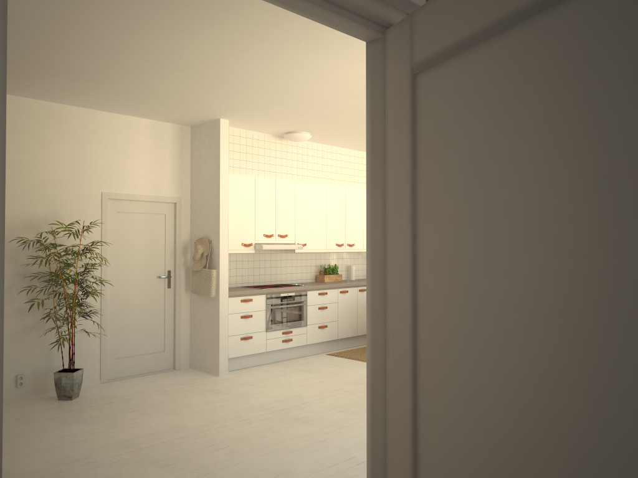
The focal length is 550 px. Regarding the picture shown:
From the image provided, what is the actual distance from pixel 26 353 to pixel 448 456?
5.29 m

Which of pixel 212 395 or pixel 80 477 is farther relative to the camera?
pixel 212 395

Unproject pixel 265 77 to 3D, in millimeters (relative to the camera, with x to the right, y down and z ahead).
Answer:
(-460, -1345, 4716)

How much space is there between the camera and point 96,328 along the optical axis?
582 centimetres

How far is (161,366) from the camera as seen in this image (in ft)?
20.9

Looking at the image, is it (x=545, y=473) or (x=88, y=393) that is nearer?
(x=545, y=473)

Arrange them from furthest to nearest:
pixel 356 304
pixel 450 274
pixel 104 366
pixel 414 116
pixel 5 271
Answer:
pixel 356 304 > pixel 104 366 > pixel 5 271 > pixel 414 116 > pixel 450 274

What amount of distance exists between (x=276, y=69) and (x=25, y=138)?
2.67 m

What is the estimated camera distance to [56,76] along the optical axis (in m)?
4.70

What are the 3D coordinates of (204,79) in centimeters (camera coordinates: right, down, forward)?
(-99, -135, 477)

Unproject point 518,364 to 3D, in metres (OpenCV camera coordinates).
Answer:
(0.33, 0.22, 0.92)

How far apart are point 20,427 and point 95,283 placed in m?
1.39

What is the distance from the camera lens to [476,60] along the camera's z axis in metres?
1.02

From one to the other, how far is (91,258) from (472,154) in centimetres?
548

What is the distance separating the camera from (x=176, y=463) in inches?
146

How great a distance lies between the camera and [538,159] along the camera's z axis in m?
0.88

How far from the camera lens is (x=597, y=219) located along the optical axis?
778mm

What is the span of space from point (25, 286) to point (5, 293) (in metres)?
0.18

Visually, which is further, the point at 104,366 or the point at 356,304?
the point at 356,304

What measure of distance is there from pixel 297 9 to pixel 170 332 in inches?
227

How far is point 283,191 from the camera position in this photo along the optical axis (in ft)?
23.8

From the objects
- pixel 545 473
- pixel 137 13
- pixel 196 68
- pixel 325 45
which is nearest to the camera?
pixel 545 473

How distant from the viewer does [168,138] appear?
6.45 meters
